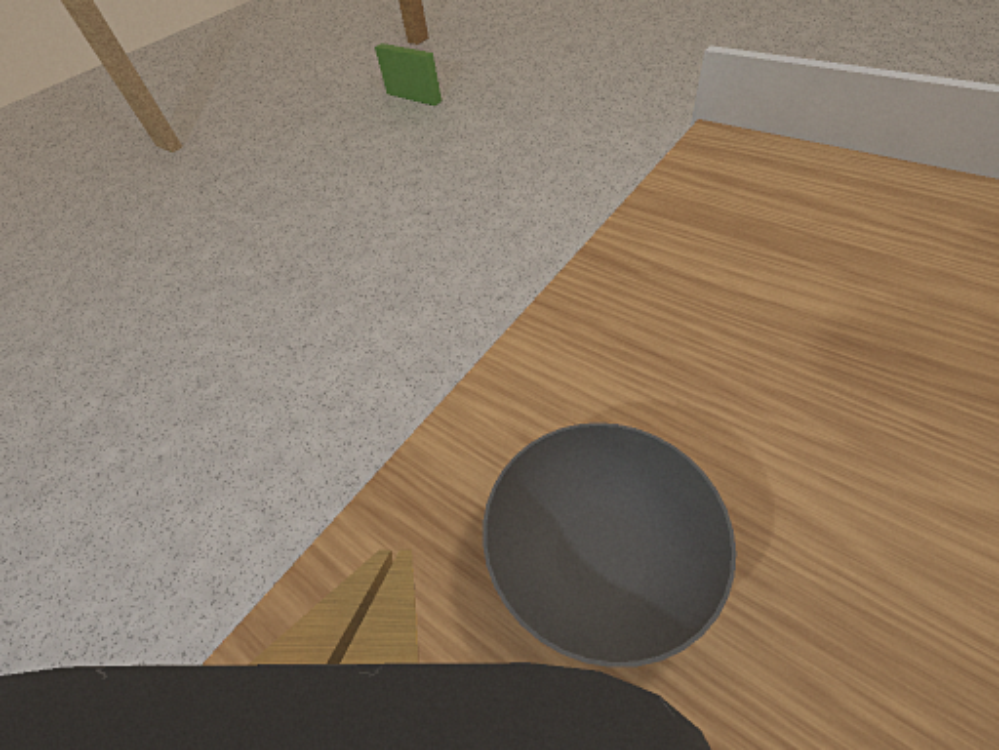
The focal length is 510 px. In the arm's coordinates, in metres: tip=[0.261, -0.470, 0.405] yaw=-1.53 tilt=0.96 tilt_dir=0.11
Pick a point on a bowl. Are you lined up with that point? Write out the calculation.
Bowl: pixel (609, 545)
Going straight down, the gripper lands at: (511, 707)
Gap right in the image ≈ 0.087 m
Gap up in the image ≈ 0.114 m
Image right, in the arm's axes = (cos(yaw), sin(yaw)) = (cos(-1.53), sin(-1.53)) = (0.041, -0.999)
Image up, in the arm's axes = (-sin(yaw), cos(yaw)) = (0.999, 0.041)
Move = gap right · image right + gap up · image up = 0.087 · (0.041, -0.999) + 0.114 · (0.999, 0.041) = (0.117, -0.082) m
Goal = tip + move = (0.261, -0.470) + (0.117, -0.082) = (0.378, -0.552) m
Length of the move = √(0.117² + (-0.082)²) = 0.143 m
Lined up (within 0.02 m)? 0.143 ≥ 0.02, so no
